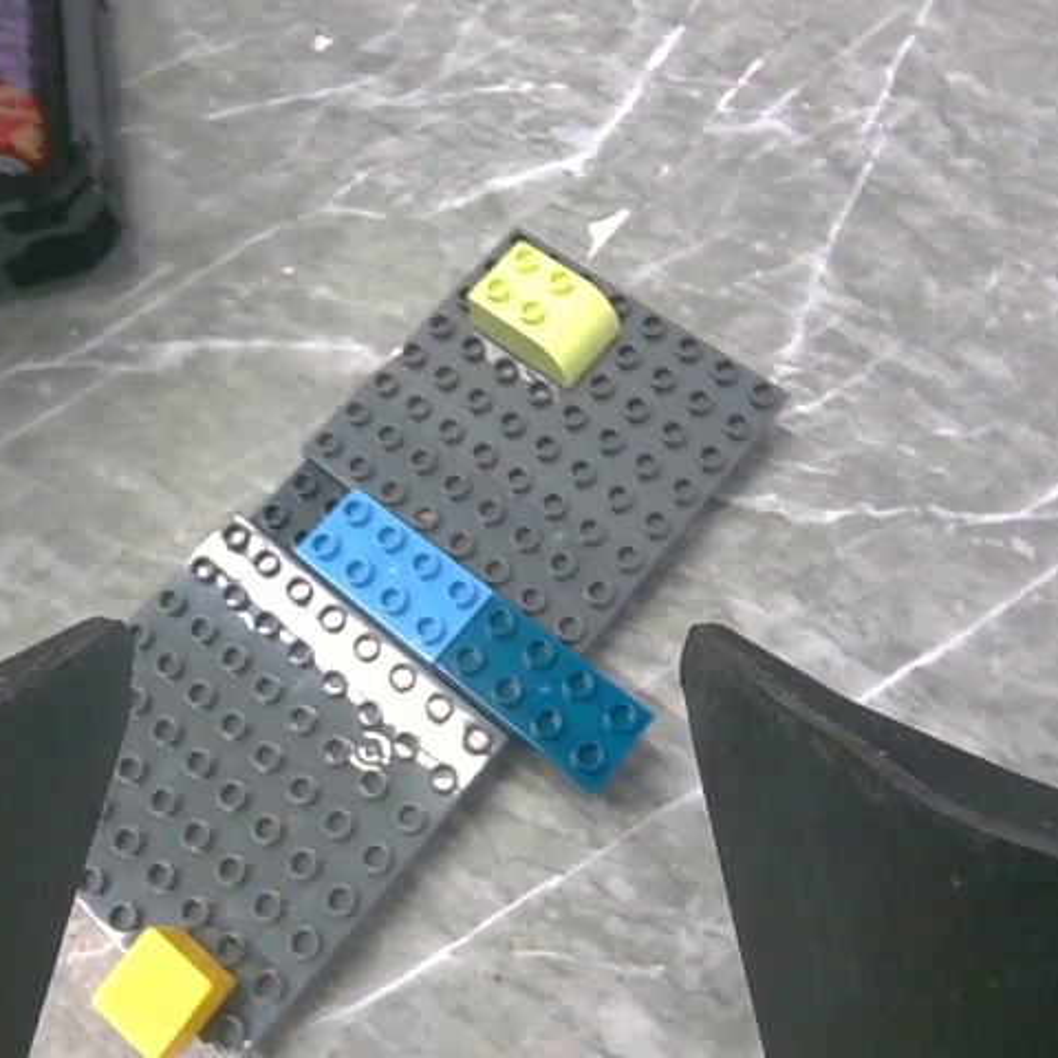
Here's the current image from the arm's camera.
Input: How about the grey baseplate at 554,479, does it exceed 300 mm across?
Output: No.
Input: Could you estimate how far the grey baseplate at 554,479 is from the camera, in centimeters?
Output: 34.2 cm.
